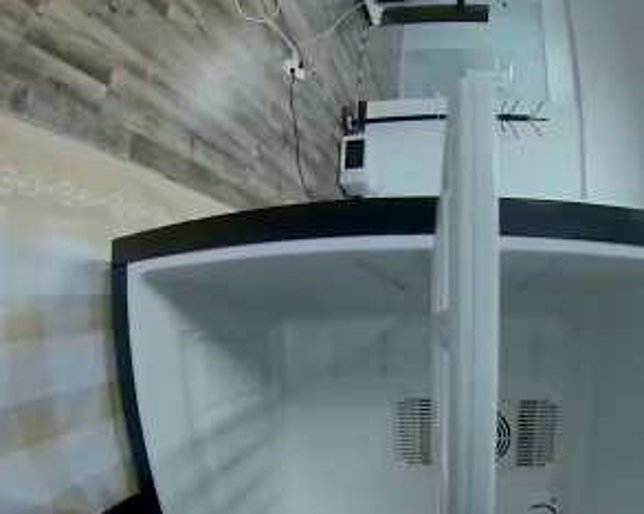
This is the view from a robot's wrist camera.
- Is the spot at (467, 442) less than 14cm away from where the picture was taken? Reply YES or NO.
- YES
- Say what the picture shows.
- The picture looks into an empty white compartment with slotted vents and a dark outer edge, with a wood-look floor beyond it.
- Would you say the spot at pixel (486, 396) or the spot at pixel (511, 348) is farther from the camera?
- The spot at pixel (511, 348)
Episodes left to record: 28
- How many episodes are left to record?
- There are 28 episodes left to record.
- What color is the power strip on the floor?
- The power strip is white.
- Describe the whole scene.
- A white, empty compartment with a dark rim and slotted vents fills the lower part of the view, with a pale upright panel in front of it. To the left is a pale cloth with yellowish checks and a patterned border. Beyond are a wood-look floor with cables and a power strip, and some white surfaces with a small white device nearby.
